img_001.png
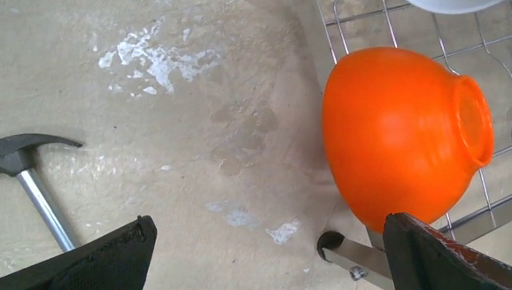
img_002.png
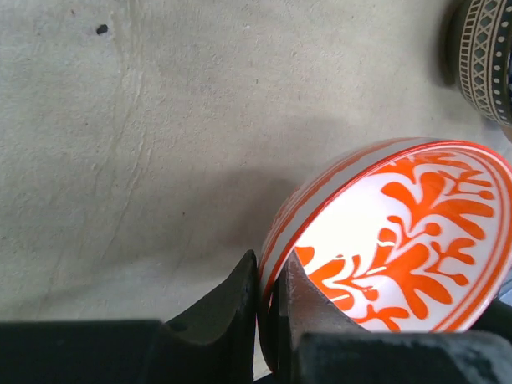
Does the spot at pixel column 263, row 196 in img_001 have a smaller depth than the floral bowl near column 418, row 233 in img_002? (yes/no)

No.

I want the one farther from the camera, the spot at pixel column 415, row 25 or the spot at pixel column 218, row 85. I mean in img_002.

The spot at pixel column 415, row 25.

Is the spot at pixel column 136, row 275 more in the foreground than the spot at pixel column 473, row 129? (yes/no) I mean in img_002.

Yes.

